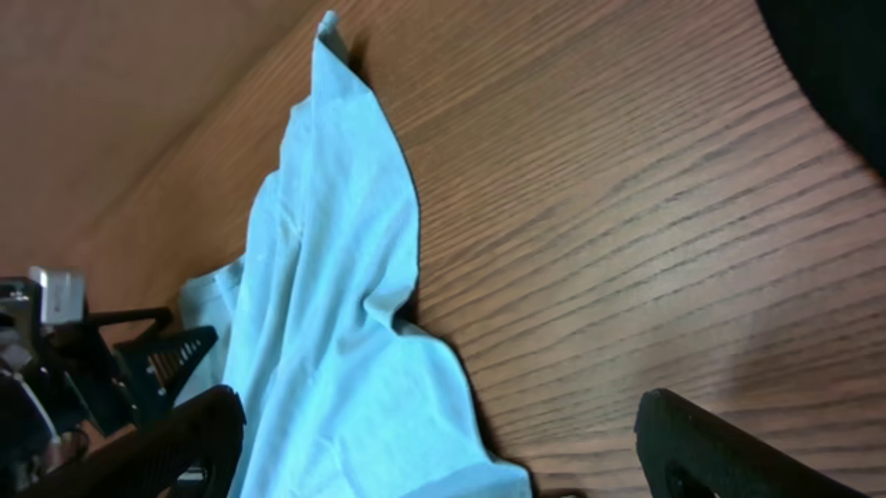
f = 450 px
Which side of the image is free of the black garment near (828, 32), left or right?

Left.

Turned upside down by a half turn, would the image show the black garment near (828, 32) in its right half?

No.

